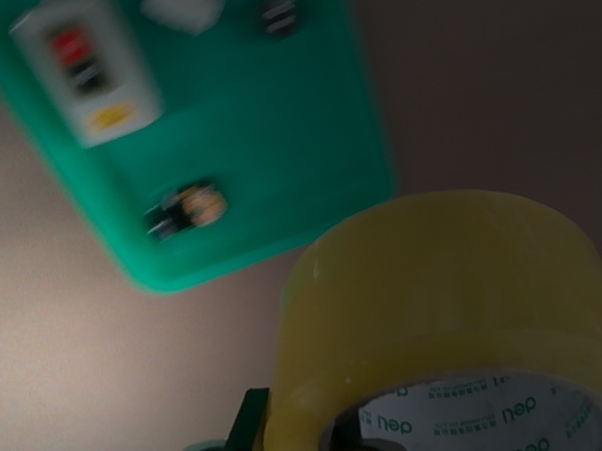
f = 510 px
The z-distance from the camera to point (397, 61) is 17.3 inches.
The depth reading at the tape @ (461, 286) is 4.3 inches.
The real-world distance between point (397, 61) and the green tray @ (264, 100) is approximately 4.7 inches.
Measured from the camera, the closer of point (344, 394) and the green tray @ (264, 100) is point (344, 394).
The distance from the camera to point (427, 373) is 4.3 inches.
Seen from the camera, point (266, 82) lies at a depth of 17.2 inches.
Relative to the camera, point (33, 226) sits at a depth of 18.8 inches.
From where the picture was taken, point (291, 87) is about 17.3 inches away.
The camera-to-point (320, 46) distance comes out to 16.6 inches.
